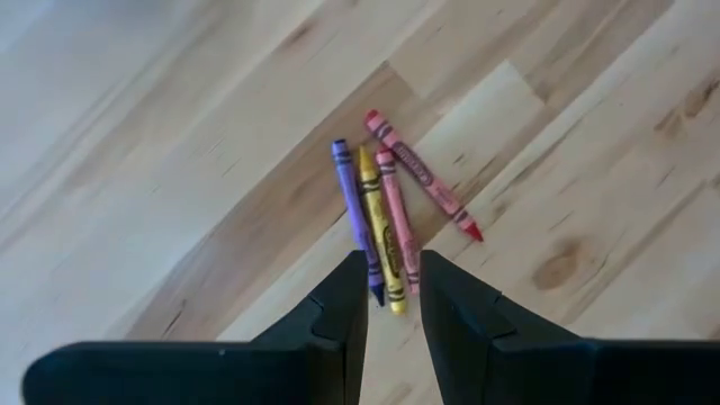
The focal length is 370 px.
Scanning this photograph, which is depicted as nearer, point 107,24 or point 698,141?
point 107,24

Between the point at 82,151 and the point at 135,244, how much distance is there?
0.180 feet

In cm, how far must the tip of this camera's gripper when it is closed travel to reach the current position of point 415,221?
9.5

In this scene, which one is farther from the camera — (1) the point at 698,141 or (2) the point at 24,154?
(1) the point at 698,141

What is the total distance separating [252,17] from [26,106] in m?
0.123

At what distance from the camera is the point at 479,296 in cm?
7.5

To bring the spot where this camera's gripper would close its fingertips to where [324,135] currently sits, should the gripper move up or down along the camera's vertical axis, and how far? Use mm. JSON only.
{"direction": "up", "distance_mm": 56}

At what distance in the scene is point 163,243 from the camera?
193 mm

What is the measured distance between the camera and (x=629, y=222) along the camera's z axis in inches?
8.31

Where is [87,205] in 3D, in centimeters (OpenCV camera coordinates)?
(-14.4, 0.0, 18.9)

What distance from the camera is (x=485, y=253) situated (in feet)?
0.677

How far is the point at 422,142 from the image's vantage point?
19.9cm

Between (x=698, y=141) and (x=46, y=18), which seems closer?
(x=46, y=18)

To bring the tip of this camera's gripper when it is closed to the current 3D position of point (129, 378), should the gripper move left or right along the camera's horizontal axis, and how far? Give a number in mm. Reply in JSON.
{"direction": "left", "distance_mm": 33}

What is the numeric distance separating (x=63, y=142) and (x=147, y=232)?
6.2cm

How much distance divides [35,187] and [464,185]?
226mm

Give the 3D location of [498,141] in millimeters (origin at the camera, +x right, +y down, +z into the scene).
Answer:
(76, -36, 202)

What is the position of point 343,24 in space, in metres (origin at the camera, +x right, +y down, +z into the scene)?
(-0.010, -0.096, 0.192)

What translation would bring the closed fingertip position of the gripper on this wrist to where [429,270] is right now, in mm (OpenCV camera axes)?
(7, -3, -18)

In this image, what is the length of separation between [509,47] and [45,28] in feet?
0.788

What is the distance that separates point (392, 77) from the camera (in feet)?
0.641

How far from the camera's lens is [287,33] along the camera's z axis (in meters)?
0.190

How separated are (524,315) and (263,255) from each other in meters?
0.155

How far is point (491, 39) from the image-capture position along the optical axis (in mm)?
198

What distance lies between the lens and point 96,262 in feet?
0.628
